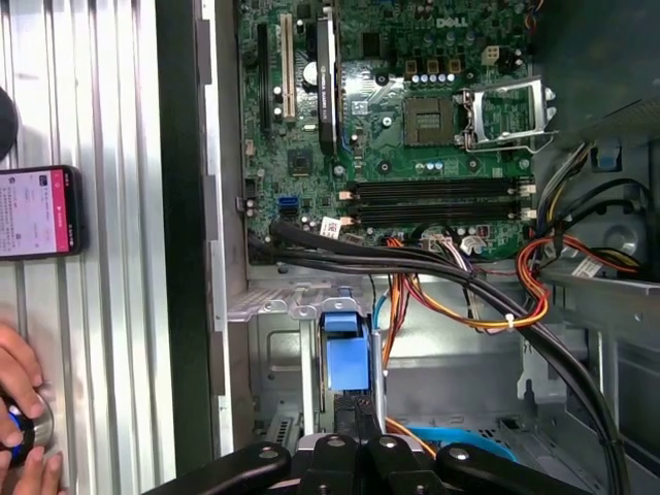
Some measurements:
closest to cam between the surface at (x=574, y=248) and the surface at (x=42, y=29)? The surface at (x=574, y=248).
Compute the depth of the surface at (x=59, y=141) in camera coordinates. 36.7 cm.
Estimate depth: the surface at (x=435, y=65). 33.6 cm.
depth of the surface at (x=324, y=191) 34.5 cm.
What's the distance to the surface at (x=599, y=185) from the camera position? 34.9 cm.
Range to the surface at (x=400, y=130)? 34.4 cm.
